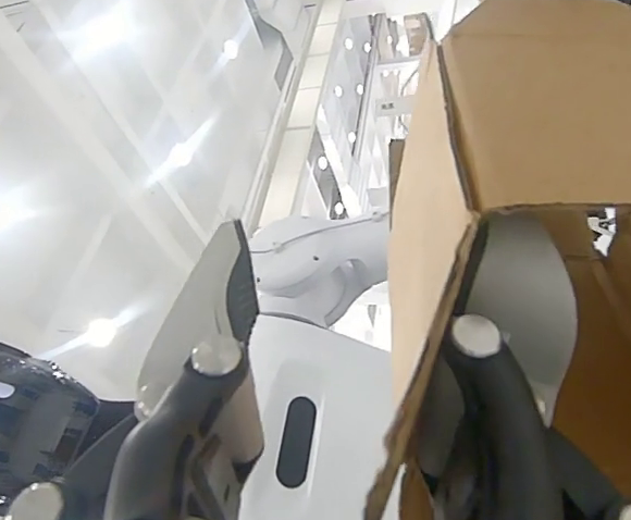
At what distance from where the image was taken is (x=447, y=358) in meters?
0.09

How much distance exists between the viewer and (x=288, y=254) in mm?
620

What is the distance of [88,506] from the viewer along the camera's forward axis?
75mm

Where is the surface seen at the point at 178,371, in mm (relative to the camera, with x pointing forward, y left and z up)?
(97, 24, -20)

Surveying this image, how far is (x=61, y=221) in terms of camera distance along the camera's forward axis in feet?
12.77

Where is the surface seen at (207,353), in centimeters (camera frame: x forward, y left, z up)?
(9.4, 1.8, -1.6)

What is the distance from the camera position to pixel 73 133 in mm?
3924

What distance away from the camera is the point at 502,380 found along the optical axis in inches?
3.28

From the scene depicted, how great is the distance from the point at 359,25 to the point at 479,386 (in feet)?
23.20

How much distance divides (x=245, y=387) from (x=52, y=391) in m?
0.49

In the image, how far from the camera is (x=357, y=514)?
390 millimetres

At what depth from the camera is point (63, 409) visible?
50.6cm

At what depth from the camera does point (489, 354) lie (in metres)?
0.09

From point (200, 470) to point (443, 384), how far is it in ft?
0.14

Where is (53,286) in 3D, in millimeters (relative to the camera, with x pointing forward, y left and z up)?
(3855, 1893, -198)
